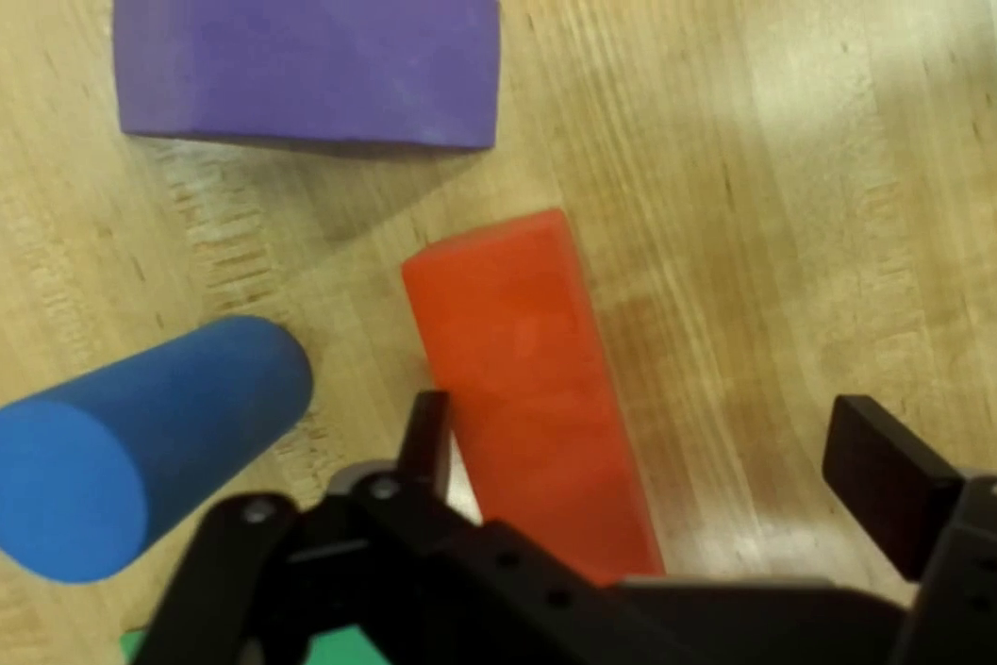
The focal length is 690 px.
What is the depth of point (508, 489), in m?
0.16
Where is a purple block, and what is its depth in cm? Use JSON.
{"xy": [312, 70], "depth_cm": 14.7}
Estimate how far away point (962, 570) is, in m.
0.09
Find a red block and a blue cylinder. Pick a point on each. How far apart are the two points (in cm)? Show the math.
Red block: pixel (529, 387), depth ≈ 15.4 cm
Blue cylinder: pixel (142, 449), depth ≈ 13.1 cm
Gap in the image plane ≈ 7.5 cm
Depth gap = 15.4 - 13.1 = 2.3 cm
Total distance = sqrt(gap in the image plane^2 + depth gap^2) = sqrt(7.5^2 + 2.3^2) = 7.8 cm
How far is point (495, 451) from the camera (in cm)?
16.0
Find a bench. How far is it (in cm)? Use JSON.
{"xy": [756, 237], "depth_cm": 17.8}
